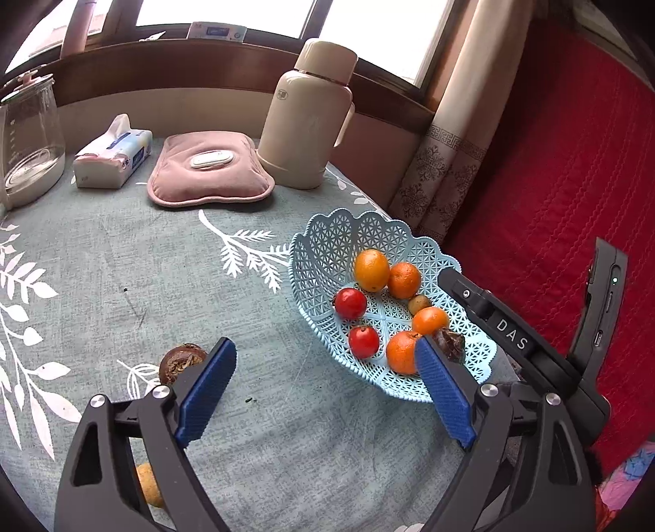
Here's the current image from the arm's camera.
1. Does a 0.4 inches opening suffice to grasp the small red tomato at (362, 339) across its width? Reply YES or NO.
NO
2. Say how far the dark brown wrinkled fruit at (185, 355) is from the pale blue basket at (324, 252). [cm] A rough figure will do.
16
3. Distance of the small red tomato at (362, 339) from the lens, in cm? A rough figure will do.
19
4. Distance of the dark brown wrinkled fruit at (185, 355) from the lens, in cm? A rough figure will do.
14
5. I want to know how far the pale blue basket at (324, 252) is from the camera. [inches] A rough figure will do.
10
